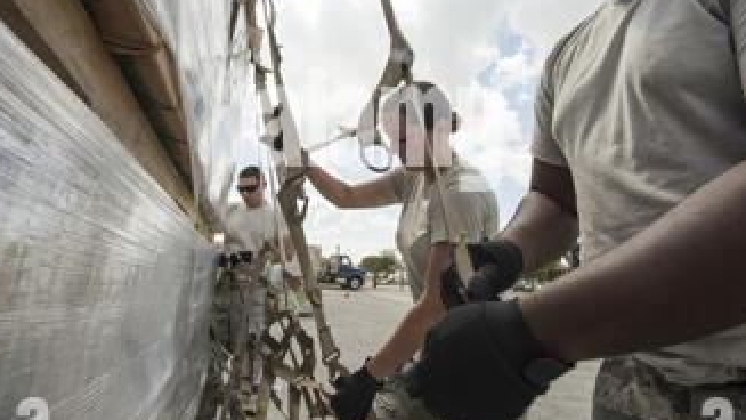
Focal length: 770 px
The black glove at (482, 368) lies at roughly 95.9 cm from the camera.
